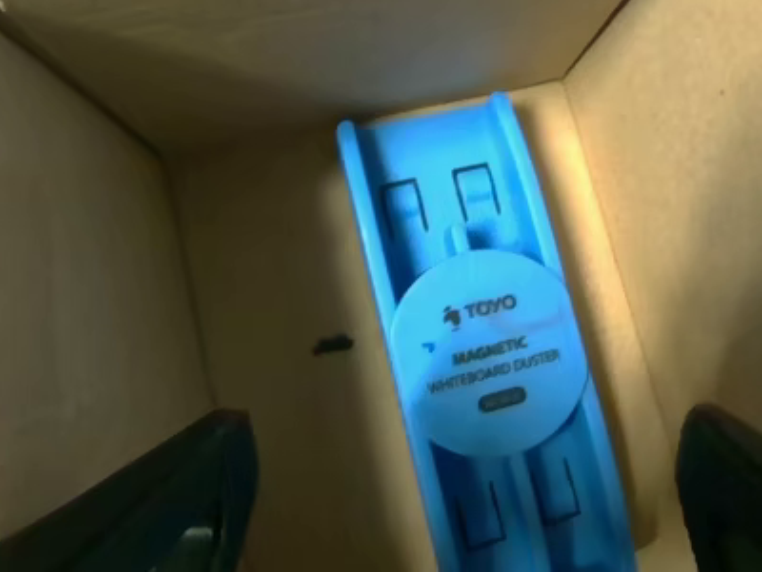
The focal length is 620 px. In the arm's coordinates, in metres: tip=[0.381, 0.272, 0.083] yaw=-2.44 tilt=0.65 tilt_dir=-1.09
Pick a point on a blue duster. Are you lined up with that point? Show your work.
Blue duster: pixel (486, 384)
Where the gripper would land if it went straight down: (418, 414)
Gap right in the picture ≈ 0.017 m
Gap up in the picture ≈ 0.008 m
Picture right, in the arm's axes = (cos(yaw), sin(yaw)) = (cos(-2.44), sin(-2.44)) = (-0.764, -0.645)
Picture up, in the arm's axes = (-sin(yaw), cos(yaw)) = (0.645, -0.764)
Move = gap right · picture right + gap up · picture up = 0.017 · (-0.764, -0.645) + 0.008 · (0.645, -0.764) = (-0.008, -0.017) m
Target = tip + move = (0.381, 0.272) + (-0.008, -0.017) = (0.373, 0.255) m
Length of the move = √((-0.008)² + (-0.017)²) = 0.019 m
Lined up (within 0.02 m)? 0.019 < 0.02, so yes
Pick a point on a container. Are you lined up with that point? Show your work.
Container: pixel (69, 172)
Where the gripper would land if it went straight down: (418, 414)
Gap right in the picture ≈ -0.072 m
Gap up in the picture ≈ 0.048 m
Picture right, in the arm's axes = (cos(yaw), sin(yaw)) = (cos(-2.44), sin(-2.44)) = (-0.764, -0.645)
Picture up, in the arm's axes = (-sin(yaw), cos(yaw)) = (0.645, -0.764)
Move = gap right · picture right + gap up · picture up = -0.072 · (-0.764, -0.645) + 0.048 · (0.645, -0.764) = (0.086, 0.010) m
Target = tip + move = (0.381, 0.272) + (0.086, 0.010) = (0.467, 0.282) m
Length of the move = √(0.086² + 0.010²) = 0.087 m
Lined up (within 0.02 m)? 0.087 ≥ 0.02, so no
